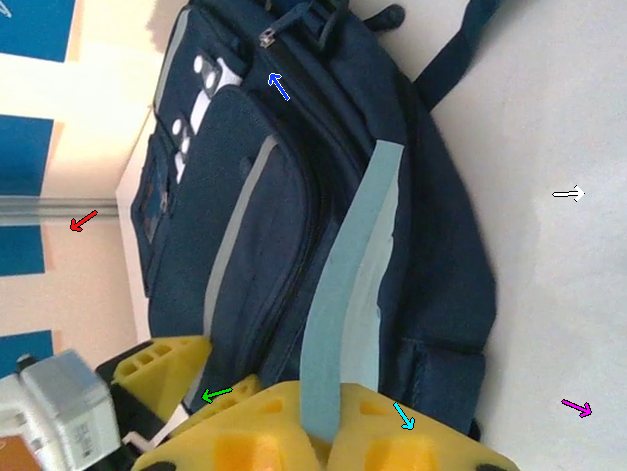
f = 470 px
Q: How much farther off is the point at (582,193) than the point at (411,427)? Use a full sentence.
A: Behind the point at (411,427), at a greater camera distance, sits the point at (582,193), by 141 millimetres.
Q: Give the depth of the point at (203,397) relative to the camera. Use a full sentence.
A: The distance between the lens and the point at (203,397) is 334 millimetres.
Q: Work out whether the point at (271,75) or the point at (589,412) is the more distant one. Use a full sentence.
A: Of the point at (271,75) and the point at (589,412), the one farther from the camera is the point at (271,75).
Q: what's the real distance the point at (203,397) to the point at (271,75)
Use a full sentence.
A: The point at (203,397) and the point at (271,75) are 227 millimetres apart.
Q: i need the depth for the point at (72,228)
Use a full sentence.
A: The range from the camera to the point at (72,228) is 926 millimetres.
